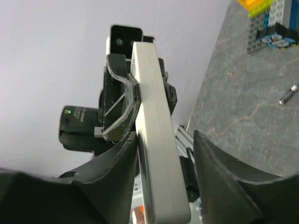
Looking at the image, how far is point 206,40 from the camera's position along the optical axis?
0.680 m

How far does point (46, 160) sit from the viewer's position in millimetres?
691

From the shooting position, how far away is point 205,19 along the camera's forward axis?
66.0 centimetres

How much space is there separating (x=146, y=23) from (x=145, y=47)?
1.651 ft

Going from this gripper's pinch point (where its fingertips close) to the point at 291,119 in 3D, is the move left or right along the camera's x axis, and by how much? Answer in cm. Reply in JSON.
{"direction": "right", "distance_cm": 24.4}

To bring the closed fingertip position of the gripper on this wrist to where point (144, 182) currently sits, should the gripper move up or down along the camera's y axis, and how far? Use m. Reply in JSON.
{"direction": "down", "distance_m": 0.024}

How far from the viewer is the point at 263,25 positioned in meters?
0.445

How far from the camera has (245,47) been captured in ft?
1.654

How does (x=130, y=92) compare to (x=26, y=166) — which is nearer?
(x=130, y=92)

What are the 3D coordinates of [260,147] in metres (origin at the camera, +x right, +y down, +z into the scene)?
(0.226, 0.073, 0.393)

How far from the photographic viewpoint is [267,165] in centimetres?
36.7

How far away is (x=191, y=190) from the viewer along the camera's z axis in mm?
410

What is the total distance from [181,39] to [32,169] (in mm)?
648

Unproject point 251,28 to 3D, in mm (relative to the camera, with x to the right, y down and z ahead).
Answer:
(257, -211, 486)

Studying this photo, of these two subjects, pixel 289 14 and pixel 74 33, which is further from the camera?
pixel 74 33

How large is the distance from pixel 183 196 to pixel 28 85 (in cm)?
64.0

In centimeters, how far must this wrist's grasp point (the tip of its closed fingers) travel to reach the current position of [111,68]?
10.5

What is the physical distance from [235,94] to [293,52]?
0.532 feet

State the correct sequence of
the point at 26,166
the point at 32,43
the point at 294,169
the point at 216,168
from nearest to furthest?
1. the point at 216,168
2. the point at 294,169
3. the point at 32,43
4. the point at 26,166

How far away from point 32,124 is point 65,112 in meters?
0.440

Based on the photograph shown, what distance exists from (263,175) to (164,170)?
55 millimetres

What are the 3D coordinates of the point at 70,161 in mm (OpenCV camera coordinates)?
(-266, 170, 709)

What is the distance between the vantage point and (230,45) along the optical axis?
1.857 ft

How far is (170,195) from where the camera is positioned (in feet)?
0.335

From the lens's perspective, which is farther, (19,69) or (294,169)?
(19,69)

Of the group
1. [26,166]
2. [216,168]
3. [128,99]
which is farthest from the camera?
[26,166]

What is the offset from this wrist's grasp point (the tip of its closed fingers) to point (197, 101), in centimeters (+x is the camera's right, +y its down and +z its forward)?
(15.2, -5.4, 53.0)
